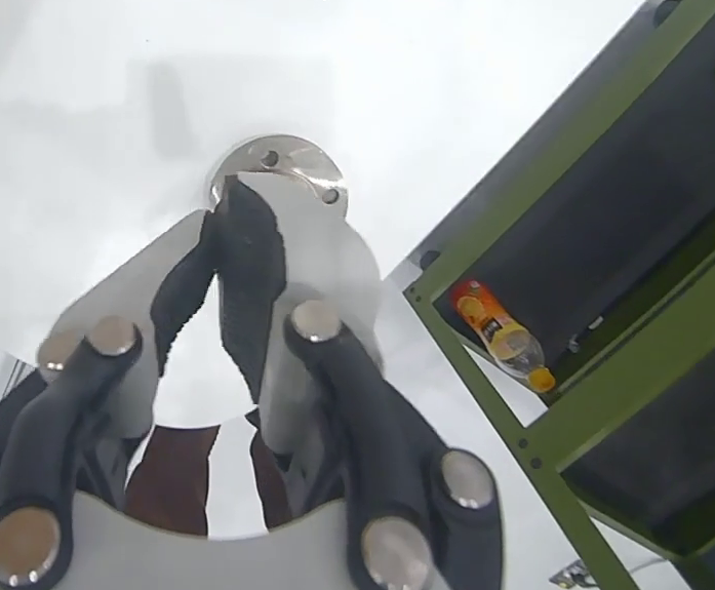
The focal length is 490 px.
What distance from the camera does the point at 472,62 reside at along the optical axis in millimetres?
192

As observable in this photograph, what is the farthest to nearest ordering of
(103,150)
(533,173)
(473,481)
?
(533,173) → (103,150) → (473,481)

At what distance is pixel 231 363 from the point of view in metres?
0.244

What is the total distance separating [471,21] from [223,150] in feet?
0.346

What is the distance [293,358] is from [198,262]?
0.124 feet

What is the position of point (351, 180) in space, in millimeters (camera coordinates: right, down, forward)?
(-4, -46, 206)

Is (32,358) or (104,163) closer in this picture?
(104,163)

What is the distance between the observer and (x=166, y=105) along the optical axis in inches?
6.66

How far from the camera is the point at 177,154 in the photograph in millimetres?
181

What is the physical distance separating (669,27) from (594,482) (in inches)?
25.14

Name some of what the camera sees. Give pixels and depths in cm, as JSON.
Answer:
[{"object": "small metal disc", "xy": [302, 161], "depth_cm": 19.0}]

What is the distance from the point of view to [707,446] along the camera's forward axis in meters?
0.751

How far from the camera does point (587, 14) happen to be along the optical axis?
7.65 inches

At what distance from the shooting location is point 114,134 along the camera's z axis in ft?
0.556

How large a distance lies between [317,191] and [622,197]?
2.735 ft

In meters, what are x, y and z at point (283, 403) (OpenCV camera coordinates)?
(-0.014, 0.019, 0.089)

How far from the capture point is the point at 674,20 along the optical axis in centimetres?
77.0
